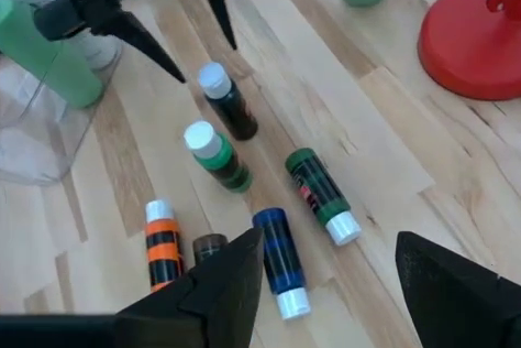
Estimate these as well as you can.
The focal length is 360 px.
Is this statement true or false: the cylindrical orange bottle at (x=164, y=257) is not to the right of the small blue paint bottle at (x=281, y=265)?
True
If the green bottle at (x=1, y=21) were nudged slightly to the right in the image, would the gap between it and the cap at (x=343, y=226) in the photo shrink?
Yes
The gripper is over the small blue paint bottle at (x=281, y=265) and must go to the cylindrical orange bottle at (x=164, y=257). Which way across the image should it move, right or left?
Left
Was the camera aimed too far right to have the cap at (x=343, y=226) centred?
No
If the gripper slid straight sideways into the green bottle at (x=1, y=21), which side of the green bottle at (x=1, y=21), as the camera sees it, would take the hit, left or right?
Right
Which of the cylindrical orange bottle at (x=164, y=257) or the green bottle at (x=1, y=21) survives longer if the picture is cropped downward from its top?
The cylindrical orange bottle
